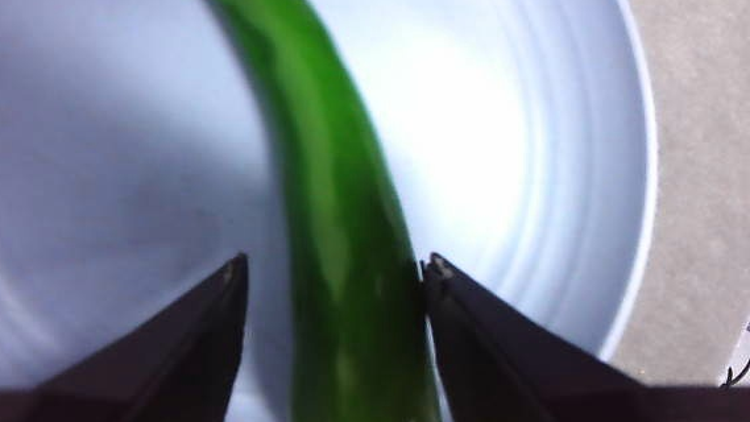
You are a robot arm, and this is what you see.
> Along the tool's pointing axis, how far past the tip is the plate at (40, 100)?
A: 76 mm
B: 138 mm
A
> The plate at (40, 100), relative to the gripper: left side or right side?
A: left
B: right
A
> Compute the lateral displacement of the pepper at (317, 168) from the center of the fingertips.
7 mm to the left.
